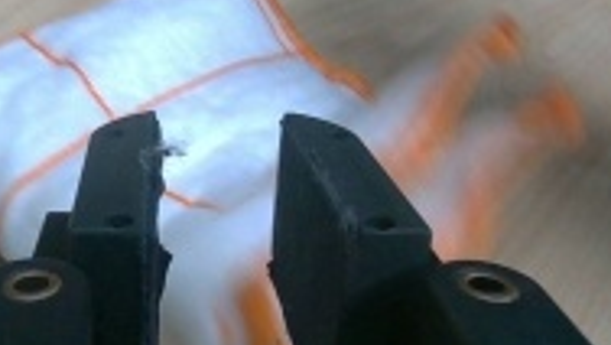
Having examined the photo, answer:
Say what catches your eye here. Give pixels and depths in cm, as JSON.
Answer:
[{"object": "cloth", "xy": [115, 69], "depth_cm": 19.1}]

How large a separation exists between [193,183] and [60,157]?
0.130ft

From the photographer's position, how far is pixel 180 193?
18.8 cm

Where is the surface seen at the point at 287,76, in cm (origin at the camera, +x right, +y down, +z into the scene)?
(-0.7, -3.1, 23.5)

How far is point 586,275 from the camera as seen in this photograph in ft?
0.917

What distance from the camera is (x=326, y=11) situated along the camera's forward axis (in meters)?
0.302

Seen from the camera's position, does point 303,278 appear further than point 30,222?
No

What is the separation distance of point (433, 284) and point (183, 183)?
0.124 metres

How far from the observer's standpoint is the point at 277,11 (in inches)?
10.16

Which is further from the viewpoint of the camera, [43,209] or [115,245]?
[43,209]

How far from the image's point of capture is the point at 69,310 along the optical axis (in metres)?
0.065

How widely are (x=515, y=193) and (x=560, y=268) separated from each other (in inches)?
1.23

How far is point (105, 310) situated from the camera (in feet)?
0.249

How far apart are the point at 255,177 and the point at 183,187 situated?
0.021 metres

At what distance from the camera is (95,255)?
2.90 inches

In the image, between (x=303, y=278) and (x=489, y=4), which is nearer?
(x=303, y=278)

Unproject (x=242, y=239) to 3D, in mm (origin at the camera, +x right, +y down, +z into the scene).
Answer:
(-16, 17, 178)

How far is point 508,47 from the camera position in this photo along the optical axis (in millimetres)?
355
